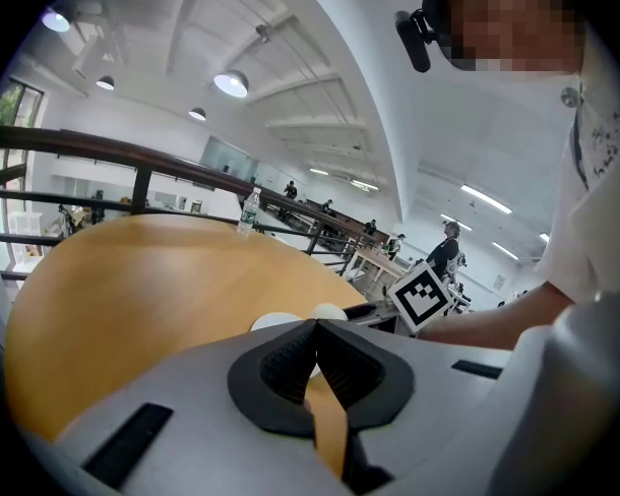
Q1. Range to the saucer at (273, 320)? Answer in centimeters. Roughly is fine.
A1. Around 30 centimeters.

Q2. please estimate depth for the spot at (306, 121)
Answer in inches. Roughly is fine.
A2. The camera is 137 inches from the spot at (306, 121).

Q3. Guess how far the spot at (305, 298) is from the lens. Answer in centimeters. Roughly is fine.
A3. About 45 centimeters from the camera.

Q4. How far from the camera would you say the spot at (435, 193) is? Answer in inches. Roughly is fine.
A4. Close to 160 inches.

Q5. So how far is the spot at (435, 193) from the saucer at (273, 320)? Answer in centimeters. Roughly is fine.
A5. Straight line: 600 centimeters.

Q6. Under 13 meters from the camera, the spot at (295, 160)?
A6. Yes.

